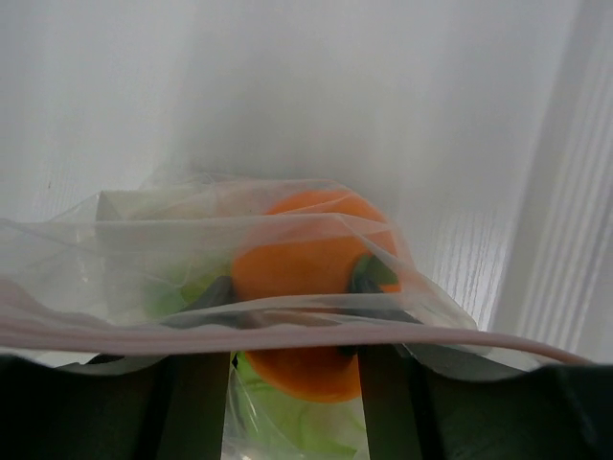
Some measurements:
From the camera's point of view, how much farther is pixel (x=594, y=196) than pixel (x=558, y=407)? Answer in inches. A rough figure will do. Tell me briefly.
Something like 8 inches.
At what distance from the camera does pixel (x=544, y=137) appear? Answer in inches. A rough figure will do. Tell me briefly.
10 inches, roughly.
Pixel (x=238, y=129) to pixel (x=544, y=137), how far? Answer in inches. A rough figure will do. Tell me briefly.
Somewhere around 9 inches.
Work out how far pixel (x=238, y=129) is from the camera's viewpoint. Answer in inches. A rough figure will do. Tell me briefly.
Roughly 12 inches.
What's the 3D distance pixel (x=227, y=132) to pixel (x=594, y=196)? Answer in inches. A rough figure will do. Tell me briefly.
Close to 10 inches.
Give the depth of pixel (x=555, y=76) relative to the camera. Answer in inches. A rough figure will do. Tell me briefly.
Roughly 10 inches from the viewpoint.
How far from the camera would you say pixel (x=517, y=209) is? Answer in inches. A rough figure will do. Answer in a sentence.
The depth is 10 inches.
